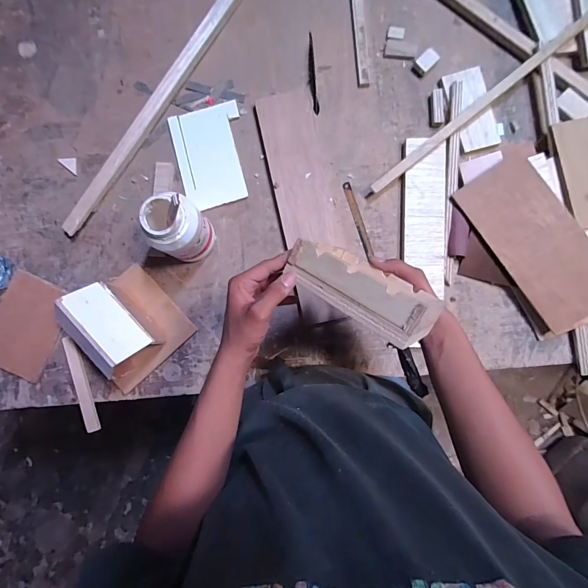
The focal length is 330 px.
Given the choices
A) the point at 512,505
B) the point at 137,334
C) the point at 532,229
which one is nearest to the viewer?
the point at 512,505

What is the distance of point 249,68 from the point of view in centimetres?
67.6

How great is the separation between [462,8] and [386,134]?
293 mm

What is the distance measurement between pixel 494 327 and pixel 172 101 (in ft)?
2.58

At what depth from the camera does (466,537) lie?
0.21 m

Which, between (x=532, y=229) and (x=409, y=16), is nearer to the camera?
(x=532, y=229)

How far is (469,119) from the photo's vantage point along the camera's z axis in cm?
64.0

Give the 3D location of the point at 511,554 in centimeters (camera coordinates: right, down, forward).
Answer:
(13.5, 16.3, 20.8)

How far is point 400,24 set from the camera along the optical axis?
678mm

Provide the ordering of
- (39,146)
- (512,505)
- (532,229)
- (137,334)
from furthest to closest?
(39,146)
(532,229)
(137,334)
(512,505)

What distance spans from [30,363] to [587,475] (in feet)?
5.67

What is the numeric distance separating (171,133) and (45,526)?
6.272 feet

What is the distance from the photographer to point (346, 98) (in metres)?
0.67

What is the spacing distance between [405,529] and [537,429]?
1.57 meters

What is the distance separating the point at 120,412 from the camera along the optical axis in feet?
4.85

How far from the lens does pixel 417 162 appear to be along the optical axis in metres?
0.63

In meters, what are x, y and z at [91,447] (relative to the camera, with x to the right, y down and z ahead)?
(-0.928, 0.704, 1.469)

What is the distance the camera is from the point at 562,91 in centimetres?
66.1

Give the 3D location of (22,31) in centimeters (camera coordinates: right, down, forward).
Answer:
(-58.4, -56.2, 68.7)

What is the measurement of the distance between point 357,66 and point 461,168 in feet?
0.96

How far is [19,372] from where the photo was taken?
64.8cm

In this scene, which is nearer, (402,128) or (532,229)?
(532,229)

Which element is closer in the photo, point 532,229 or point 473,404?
point 473,404
